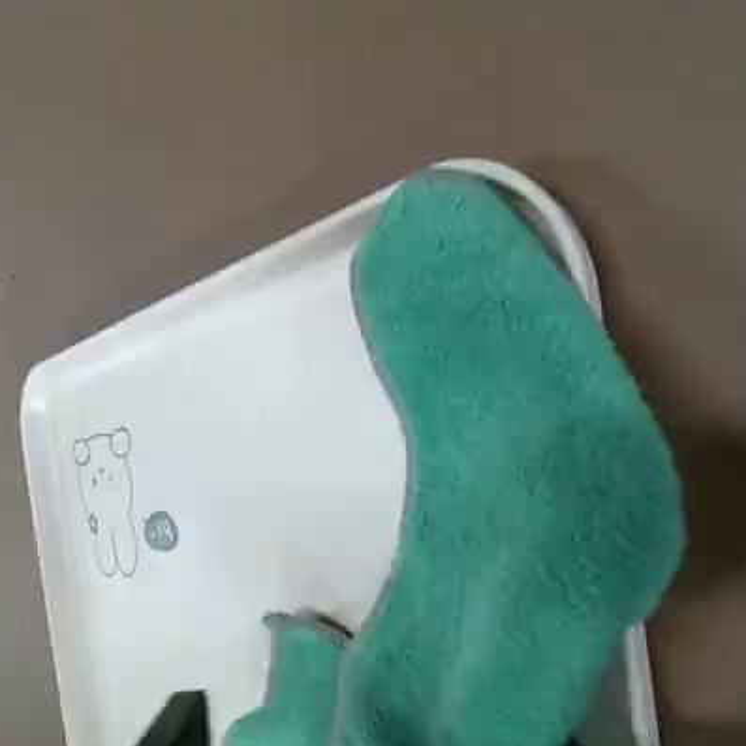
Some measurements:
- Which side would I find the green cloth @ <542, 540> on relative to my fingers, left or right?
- The green cloth @ <542, 540>? right.
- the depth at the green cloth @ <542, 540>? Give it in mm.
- Around 122 mm.
